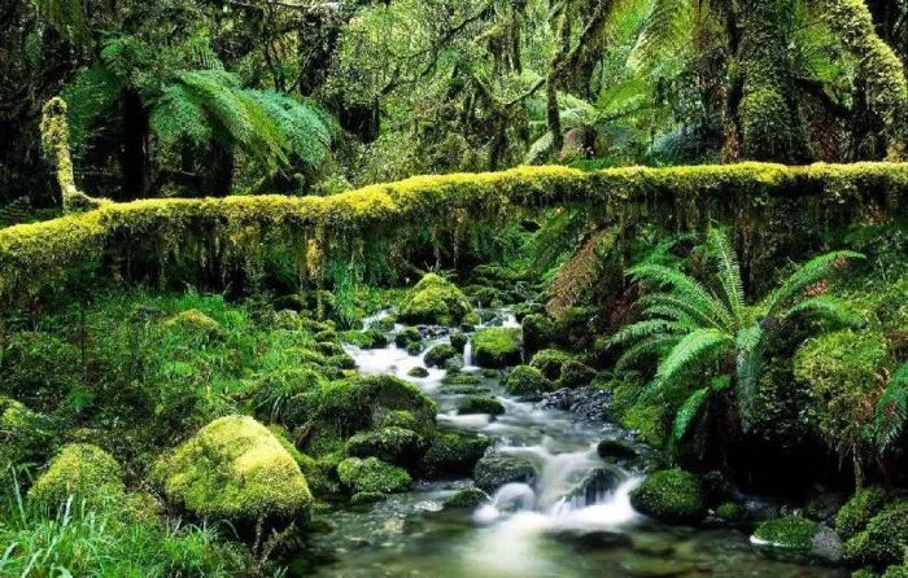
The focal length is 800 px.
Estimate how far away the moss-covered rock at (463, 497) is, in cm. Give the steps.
Opposite edges: (443, 502), (488, 499)
True size ≈ 34.1 cm
Size in the image = √((488 - 443)² + (502 - 499)²) = 45 px
Depth = focal length × true size / size in the image = 800 × 34.1 / 45 = 606.2 cm
